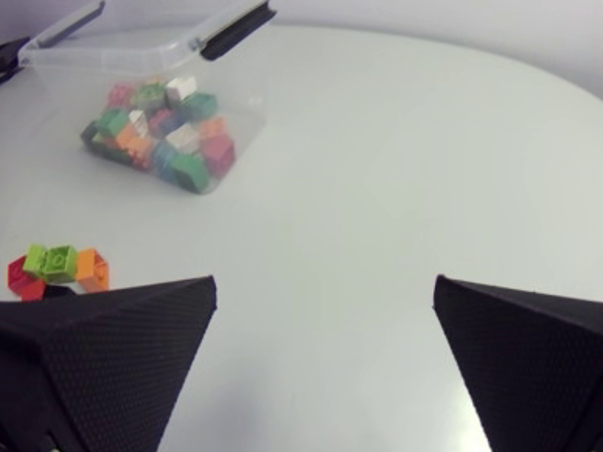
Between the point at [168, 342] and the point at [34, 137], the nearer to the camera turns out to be the point at [168, 342].
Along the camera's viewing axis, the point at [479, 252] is 30 centimeters out.
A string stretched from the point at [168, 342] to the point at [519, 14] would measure 70 centimeters.
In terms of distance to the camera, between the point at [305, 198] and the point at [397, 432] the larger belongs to the point at [305, 198].
